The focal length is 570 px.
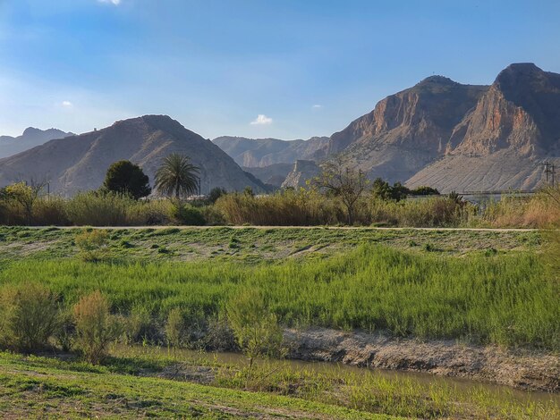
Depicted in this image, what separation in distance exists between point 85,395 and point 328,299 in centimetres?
841

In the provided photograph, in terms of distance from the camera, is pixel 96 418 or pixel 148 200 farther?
pixel 148 200

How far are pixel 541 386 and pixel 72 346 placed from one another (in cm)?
932

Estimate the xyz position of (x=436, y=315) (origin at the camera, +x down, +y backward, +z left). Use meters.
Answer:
(2.40, -13.12, -3.56)

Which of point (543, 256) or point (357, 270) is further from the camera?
point (357, 270)

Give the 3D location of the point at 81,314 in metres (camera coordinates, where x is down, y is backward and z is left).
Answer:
(2.03, -11.20, 3.86)

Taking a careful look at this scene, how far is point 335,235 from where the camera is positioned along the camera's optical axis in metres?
21.9

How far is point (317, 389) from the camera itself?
9750 millimetres

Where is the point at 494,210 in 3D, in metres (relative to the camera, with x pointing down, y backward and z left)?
(0.02, -25.12, -9.37)

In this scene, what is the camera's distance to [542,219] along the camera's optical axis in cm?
2170

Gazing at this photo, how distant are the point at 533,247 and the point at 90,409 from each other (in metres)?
14.3

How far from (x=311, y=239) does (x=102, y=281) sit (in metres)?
7.95

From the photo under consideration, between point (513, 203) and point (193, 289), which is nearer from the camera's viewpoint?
point (193, 289)

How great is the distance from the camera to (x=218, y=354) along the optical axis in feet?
43.1

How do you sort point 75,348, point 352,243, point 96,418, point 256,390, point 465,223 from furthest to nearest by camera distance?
1. point 465,223
2. point 352,243
3. point 75,348
4. point 256,390
5. point 96,418

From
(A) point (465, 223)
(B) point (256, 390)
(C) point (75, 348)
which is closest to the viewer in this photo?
(B) point (256, 390)

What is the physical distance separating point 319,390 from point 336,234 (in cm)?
1260

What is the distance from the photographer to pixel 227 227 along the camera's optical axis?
84.4 feet

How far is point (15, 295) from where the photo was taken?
11859mm

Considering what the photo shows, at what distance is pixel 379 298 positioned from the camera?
14.4 m

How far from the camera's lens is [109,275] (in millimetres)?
18391

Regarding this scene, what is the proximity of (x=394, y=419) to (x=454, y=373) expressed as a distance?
426 cm

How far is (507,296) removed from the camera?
13578mm
